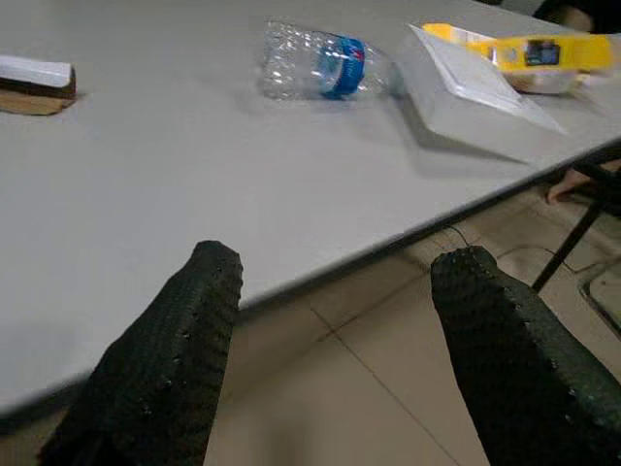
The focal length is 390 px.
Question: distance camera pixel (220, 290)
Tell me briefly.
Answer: Roughly 8.3 centimetres from the viewpoint.

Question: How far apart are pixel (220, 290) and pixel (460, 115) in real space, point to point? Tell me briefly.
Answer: That's roughly 25.6 centimetres.

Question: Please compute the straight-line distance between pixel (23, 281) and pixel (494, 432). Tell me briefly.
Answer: About 17.7 centimetres apart.

